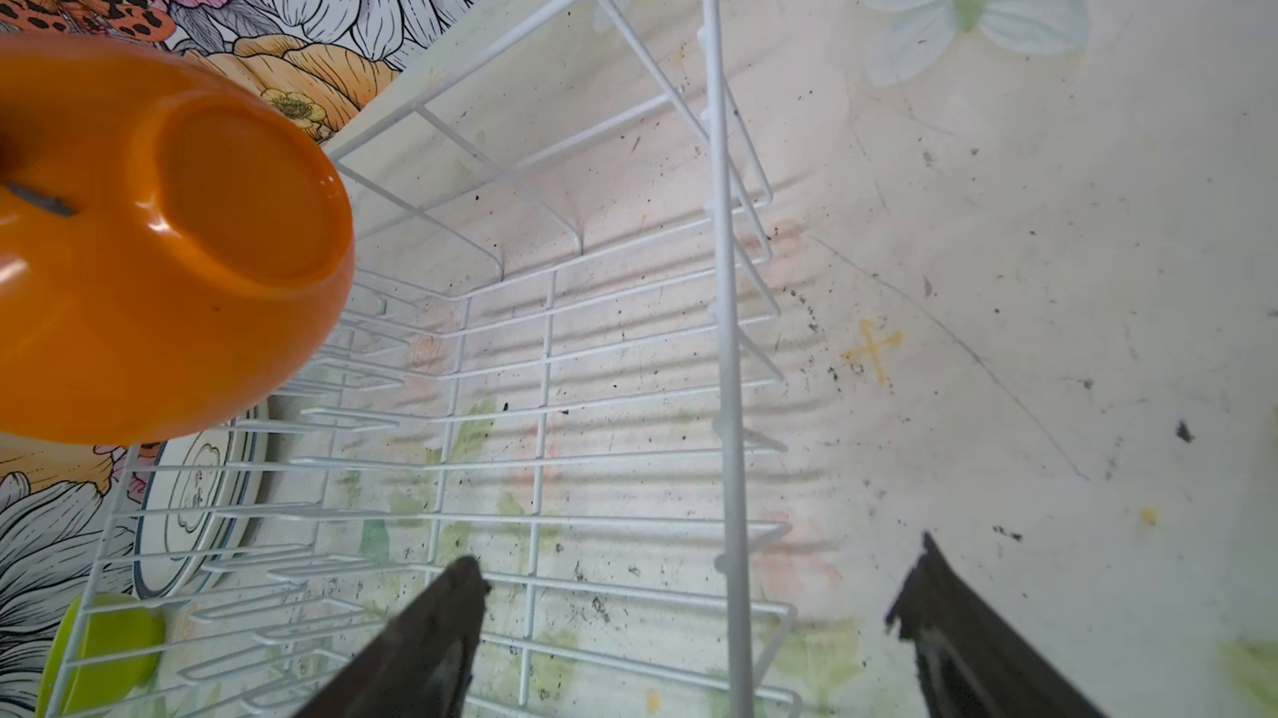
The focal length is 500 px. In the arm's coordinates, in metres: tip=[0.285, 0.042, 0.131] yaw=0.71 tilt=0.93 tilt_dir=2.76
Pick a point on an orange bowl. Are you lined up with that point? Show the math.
Orange bowl: pixel (175, 261)
Spot straight below the gripper: (858, 528)
Error right in the image ~ -0.113 m
Error up in the image ~ 0.067 m
Image right, in the arm's axes = (cos(yaw), sin(yaw)) = (cos(0.71), sin(0.71)) = (0.758, 0.652)
Image up, in the arm's axes = (-sin(yaw), cos(yaw)) = (-0.652, 0.758)
Move = error right * image right + error up * image up = -0.113 * (0.758, 0.652) + 0.067 * (-0.652, 0.758) = (-0.129, -0.023) m
Target = tip + move = (0.285, 0.042) + (-0.129, -0.023) = (0.156, 0.019) m
Length of the move = sqrt((-0.129)**2 + (-0.023)**2) = 0.131 m
Lined up (within 0.02 m)? 0.131 >= 0.02, so no
